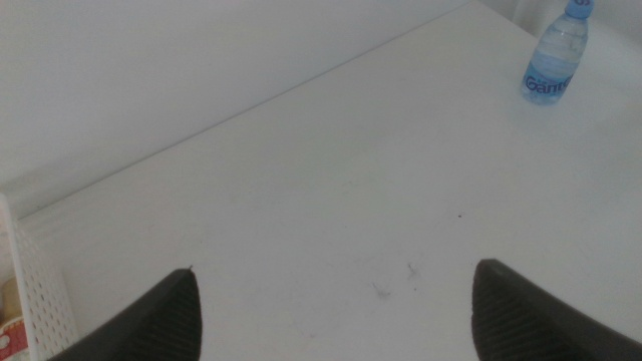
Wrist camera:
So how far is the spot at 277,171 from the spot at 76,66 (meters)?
0.284
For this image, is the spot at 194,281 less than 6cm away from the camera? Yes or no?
No
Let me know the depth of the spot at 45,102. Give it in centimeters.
54.6
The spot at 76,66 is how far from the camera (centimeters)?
53.8
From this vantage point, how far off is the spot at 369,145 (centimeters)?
68.8
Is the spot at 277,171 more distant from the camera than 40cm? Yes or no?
Yes
